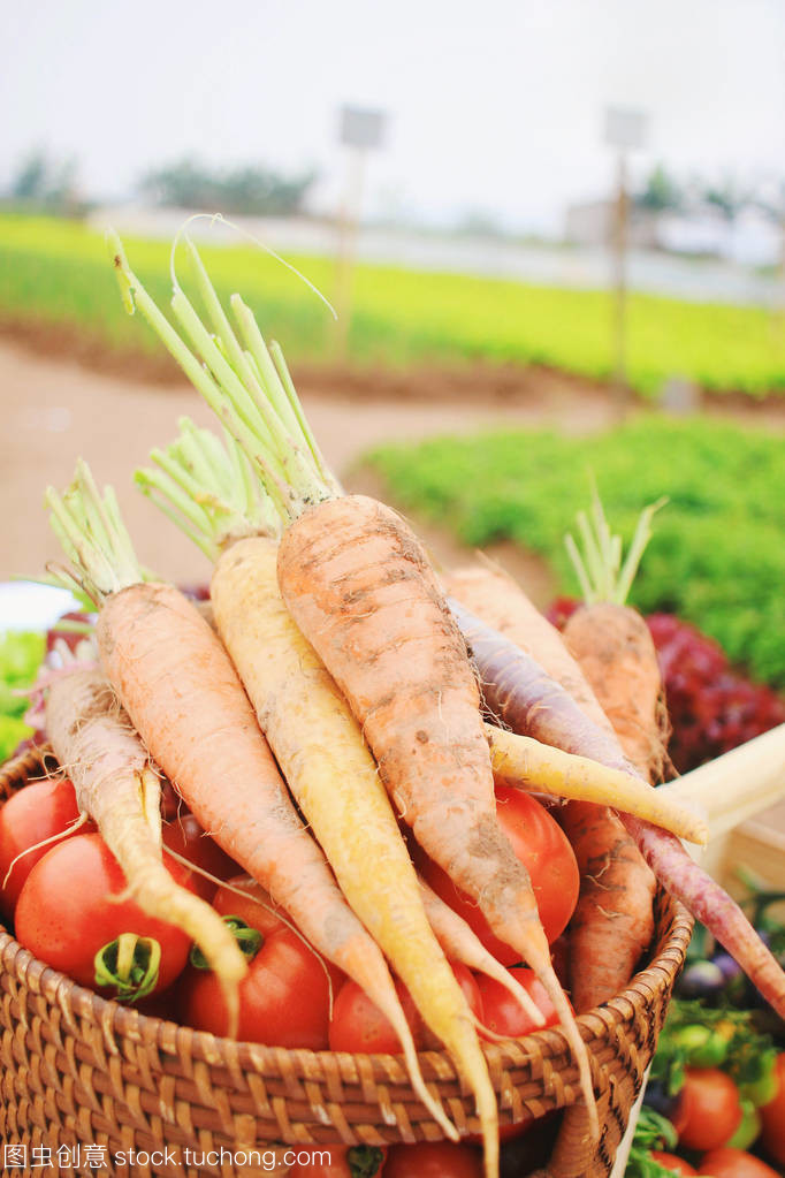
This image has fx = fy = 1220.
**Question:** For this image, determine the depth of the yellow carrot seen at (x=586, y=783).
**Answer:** Close to 39.2 centimeters.

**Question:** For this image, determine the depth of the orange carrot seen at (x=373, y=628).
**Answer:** Close to 41.0 centimeters.

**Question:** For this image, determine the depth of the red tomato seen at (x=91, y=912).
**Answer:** Close to 36.0 centimeters.

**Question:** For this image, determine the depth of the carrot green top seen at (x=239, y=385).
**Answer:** Close to 45.3 centimeters.

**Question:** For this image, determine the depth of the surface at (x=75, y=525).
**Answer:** Close to 49.4 centimeters.

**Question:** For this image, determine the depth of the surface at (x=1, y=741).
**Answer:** Close to 59.9 centimeters.

